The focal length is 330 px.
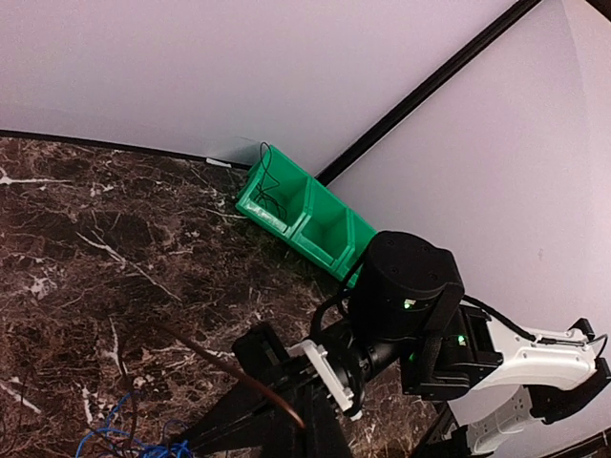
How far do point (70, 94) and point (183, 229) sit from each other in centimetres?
28.6

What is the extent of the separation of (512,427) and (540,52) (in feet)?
2.678

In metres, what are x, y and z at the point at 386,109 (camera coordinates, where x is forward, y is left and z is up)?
(0.808, -0.235, 0.321)

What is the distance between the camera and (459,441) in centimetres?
46.7

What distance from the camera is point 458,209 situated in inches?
29.08

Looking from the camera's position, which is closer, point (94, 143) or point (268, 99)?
point (94, 143)

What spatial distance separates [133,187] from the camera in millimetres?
469

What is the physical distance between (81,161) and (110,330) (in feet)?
0.868

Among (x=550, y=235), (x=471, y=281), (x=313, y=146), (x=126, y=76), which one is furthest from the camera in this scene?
(x=313, y=146)

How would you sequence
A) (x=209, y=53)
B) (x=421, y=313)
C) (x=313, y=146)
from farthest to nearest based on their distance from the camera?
(x=313, y=146)
(x=209, y=53)
(x=421, y=313)

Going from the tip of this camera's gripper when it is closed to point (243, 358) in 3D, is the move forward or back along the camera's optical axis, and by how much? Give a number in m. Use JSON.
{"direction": "forward", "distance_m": 0.104}

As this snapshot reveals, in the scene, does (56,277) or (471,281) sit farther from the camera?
(471,281)

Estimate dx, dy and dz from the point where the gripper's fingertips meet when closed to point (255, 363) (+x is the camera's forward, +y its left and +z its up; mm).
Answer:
(101, 29, -29)

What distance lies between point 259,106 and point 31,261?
488 mm

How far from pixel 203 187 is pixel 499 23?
0.826 meters

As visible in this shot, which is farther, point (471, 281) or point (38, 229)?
point (471, 281)

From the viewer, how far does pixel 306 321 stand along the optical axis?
568 mm

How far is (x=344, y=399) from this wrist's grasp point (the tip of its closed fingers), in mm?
49

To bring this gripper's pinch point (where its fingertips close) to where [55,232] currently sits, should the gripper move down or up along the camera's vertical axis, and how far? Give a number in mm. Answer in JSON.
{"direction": "up", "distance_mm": 52}

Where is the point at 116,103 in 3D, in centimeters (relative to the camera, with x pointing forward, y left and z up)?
(44.8, 29.2, 20.5)

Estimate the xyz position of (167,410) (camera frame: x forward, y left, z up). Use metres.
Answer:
(0.319, 0.150, -0.208)

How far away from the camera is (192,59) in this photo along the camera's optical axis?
1.478 ft

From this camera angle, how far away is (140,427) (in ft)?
0.933

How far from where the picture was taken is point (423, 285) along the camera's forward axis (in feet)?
0.621

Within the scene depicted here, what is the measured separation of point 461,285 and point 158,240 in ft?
1.323

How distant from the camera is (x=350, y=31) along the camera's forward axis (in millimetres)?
531

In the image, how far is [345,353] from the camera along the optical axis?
15.5 cm
